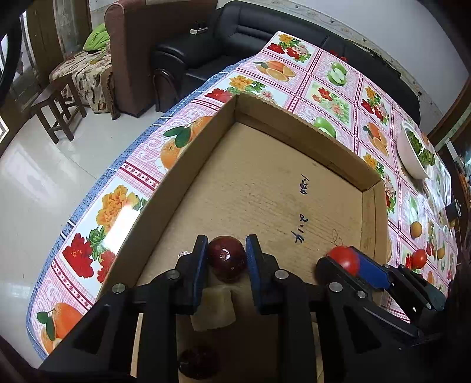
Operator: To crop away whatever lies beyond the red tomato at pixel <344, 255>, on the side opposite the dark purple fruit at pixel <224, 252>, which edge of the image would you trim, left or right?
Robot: right
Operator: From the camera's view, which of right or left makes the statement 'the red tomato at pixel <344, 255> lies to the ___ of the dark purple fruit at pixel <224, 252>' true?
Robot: right
